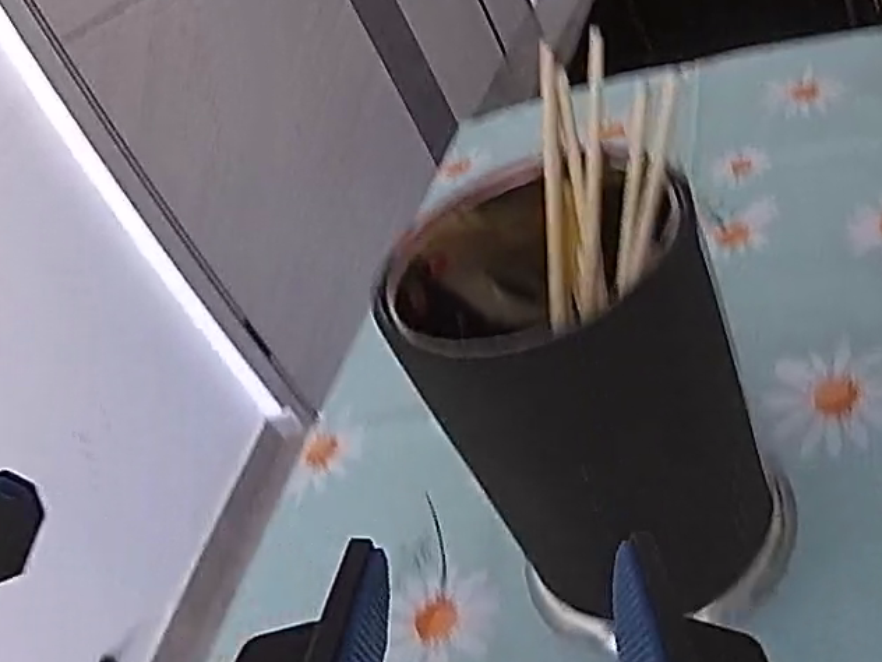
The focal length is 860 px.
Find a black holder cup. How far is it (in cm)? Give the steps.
Location: (600, 430)
Edge pixels: (454, 444), (732, 354)
Size in pixels = √((732 - 454)² + (444 - 354)²) = 292 px
Actual size ≈ 9.4 cm
Distance from the camera = focal length · actual size / size in pixels = 860 · 9.4 / 292 = 27.7 cm
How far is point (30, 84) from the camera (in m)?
1.453
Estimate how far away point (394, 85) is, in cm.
134.5
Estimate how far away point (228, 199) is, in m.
1.595
